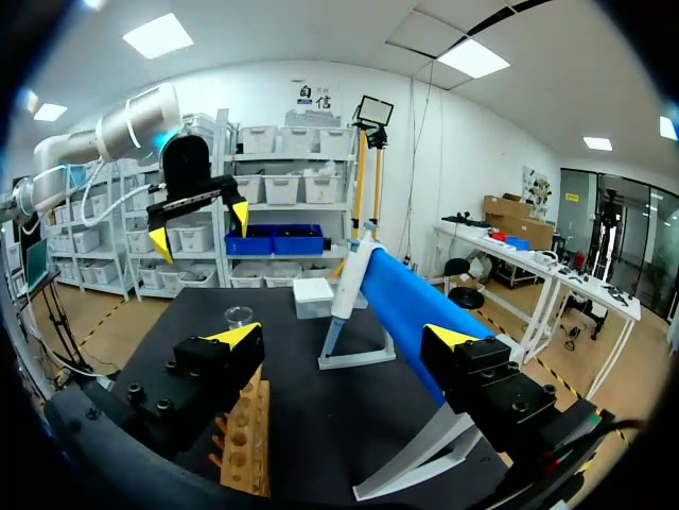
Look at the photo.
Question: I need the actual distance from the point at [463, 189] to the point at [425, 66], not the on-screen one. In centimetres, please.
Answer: 170.5 cm

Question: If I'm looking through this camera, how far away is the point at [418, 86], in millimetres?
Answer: 2193 mm

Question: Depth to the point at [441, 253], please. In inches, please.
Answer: 108.7 in

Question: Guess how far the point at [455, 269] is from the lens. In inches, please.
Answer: 65.4 in

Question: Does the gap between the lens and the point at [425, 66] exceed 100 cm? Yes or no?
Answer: Yes

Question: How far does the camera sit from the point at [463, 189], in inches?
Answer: 106.3 in

